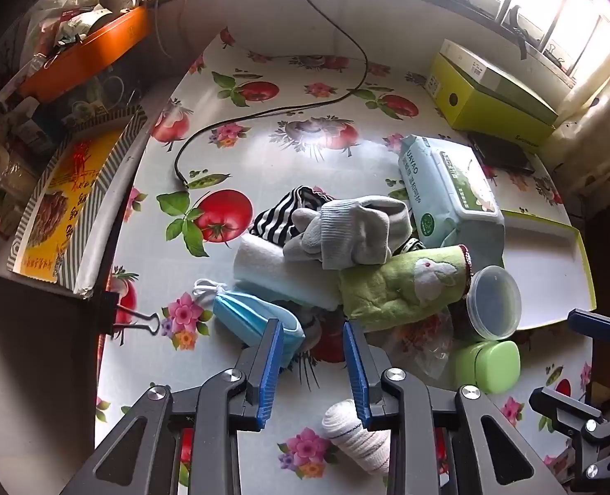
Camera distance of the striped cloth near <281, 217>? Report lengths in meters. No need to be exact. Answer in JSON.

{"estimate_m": 0.23}

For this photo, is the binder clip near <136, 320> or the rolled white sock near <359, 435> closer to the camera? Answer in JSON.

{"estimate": "rolled white sock"}

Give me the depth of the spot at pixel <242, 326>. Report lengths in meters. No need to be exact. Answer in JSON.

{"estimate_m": 0.20}

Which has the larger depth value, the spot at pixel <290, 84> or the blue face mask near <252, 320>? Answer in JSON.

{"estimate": "spot at pixel <290, 84>"}

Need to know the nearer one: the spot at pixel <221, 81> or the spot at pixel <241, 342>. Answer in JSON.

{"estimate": "spot at pixel <241, 342>"}

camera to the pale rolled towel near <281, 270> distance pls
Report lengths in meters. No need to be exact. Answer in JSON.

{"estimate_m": 0.21}

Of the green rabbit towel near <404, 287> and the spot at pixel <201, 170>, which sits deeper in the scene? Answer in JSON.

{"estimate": "spot at pixel <201, 170>"}

